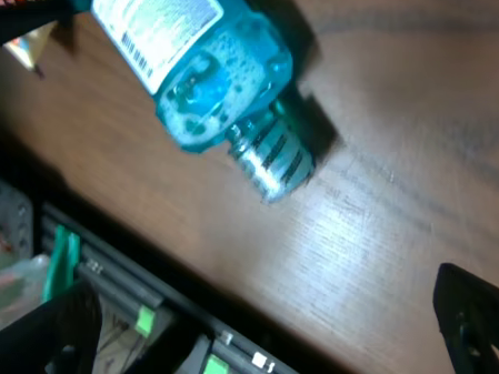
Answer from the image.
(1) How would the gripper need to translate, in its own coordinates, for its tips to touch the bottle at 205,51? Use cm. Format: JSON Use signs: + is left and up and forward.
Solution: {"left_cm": 2.3, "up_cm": 5.4, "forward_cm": 9.3}
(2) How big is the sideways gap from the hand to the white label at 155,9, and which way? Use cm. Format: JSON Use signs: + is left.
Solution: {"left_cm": 4.7}
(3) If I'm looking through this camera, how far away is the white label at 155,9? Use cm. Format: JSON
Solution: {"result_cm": 16.2}
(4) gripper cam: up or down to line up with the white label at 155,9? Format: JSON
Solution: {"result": "up"}
